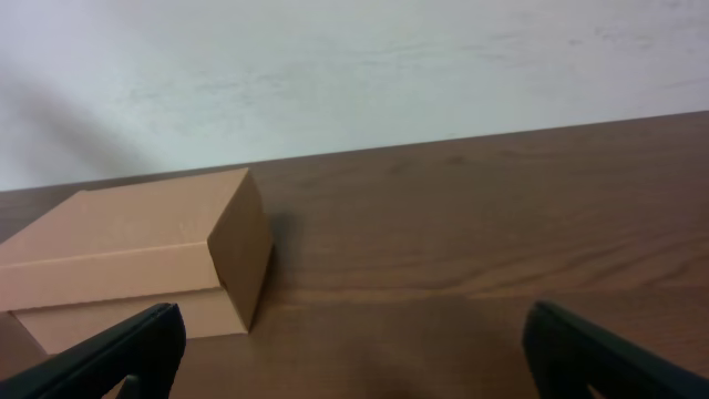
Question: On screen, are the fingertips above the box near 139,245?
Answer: No.

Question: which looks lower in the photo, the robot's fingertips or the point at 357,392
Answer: In the photo, the point at 357,392 appears lower than the robot's fingertips.

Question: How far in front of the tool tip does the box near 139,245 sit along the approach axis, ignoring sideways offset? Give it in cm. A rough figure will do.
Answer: The box near 139,245 is 15 cm ahead.

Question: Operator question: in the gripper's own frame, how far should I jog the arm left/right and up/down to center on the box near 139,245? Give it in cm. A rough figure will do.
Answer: It's 16 cm left and 7 cm down in the gripper's frame.

